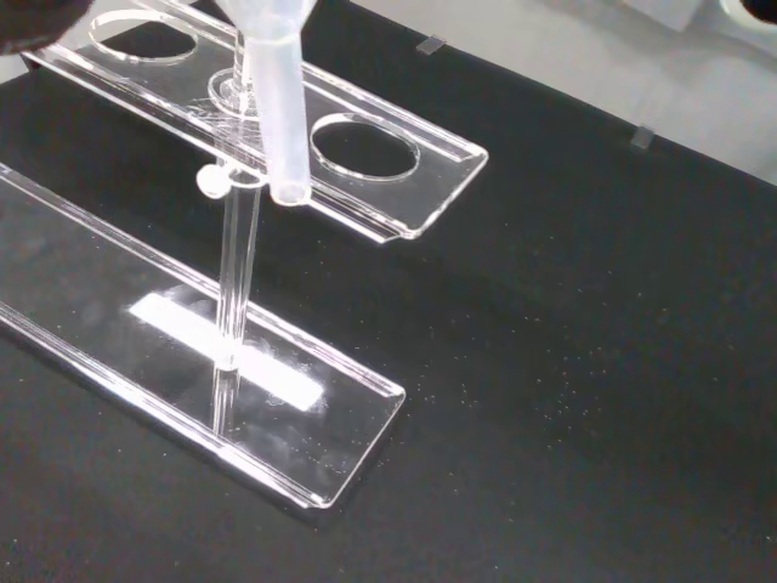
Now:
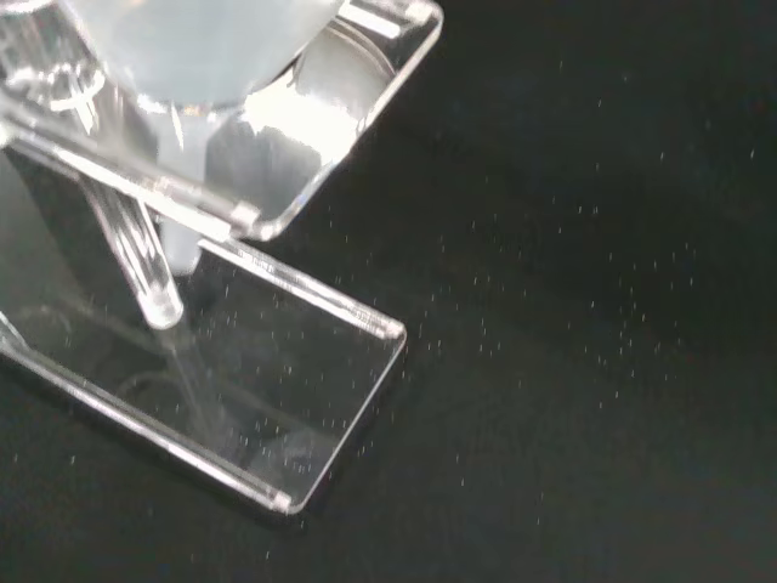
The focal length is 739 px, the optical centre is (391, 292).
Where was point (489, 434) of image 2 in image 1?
[466, 469]
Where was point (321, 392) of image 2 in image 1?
[342, 427]
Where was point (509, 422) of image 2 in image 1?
[480, 463]
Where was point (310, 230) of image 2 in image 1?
[332, 317]
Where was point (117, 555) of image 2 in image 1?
[186, 525]
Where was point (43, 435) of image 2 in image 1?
[128, 435]
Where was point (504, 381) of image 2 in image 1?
[476, 435]
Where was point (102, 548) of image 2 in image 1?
[175, 519]
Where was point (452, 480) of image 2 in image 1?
[439, 498]
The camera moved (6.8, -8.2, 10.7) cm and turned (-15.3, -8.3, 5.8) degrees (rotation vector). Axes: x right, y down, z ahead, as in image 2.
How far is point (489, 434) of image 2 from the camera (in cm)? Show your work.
Same point in image 1: (466, 469)
Lens distortion: small
Corrected for the turn = (466, 469) rotated by (15.3, 8.3, -5.8) degrees = (581, 256)
Disparity in y = 256 - 434 = -178 px
Pixels from centre = 256 - 292 = -36 px
Depth = (focal length * move down - pixels from centre * move ahead) / disparity = (739 * (-8.2) - (-36) * 10.7) / (-178) = (-6059.8 - (-385.2)) / (-178) = -5674.6 / (-178) = 31.9 cm
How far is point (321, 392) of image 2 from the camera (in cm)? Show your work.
Same point in image 1: (342, 427)
Lens distortion: small
Corrected for the turn = (342, 427) rotated by (15.3, 8.3, -5.8) degrees = (453, 227)
Disparity in y = 227 - 392 = -165 px
Pixels from centre = 227 - 292 = -65 px
Depth = (focal length * move down - pixels from centre * move ahead) / disparity = (739 * (-8.2) - (-65) * 10.7) / (-165) = (-6059.8 - (-695.5)) / (-165) = -5364.3 / (-165) = 32.5 cm
